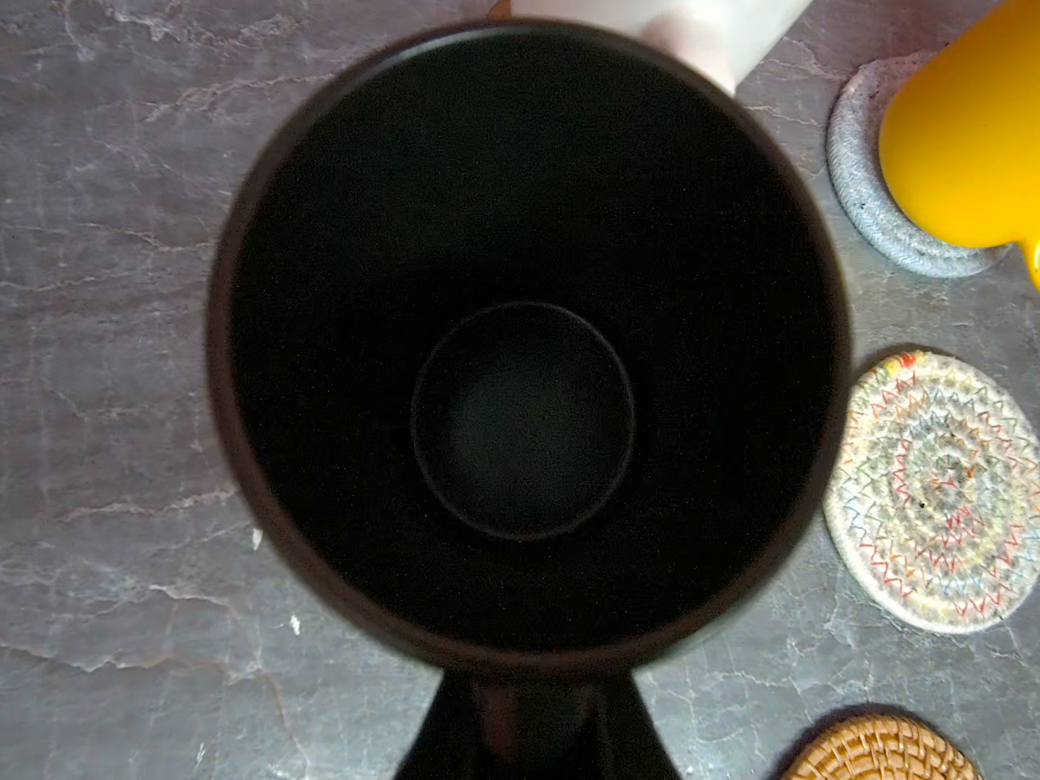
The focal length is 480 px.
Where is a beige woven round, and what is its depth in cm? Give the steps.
Location: (939, 489)
Opposite edges: (911, 622), (975, 368)
Size in the image = √((975 − 911)² + (622 − 368)²) = 262 px
Actual size ≈ 10.5 cm
Depth = focal length × actual size / size in the image = 480 × 10.5 / 262 = 19.2 cm
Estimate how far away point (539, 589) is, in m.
0.088
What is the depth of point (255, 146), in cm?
18.1
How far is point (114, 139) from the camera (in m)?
0.173
